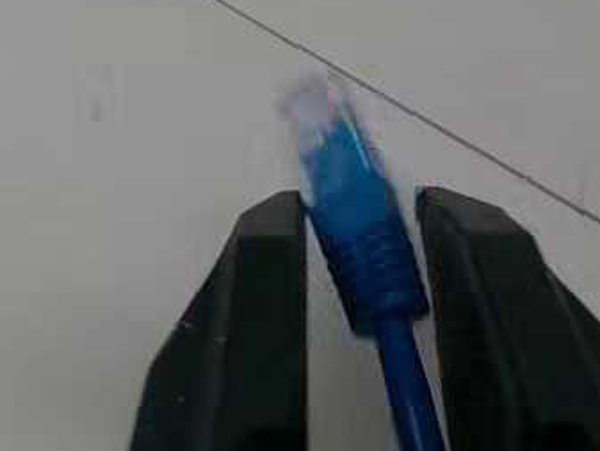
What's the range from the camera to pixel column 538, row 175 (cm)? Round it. 14
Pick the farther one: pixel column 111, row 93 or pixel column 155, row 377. pixel column 111, row 93
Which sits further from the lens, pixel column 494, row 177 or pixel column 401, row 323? pixel column 494, row 177
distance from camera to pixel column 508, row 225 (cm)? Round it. 8
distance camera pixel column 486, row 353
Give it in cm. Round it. 7
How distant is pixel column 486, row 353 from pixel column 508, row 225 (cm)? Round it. 2
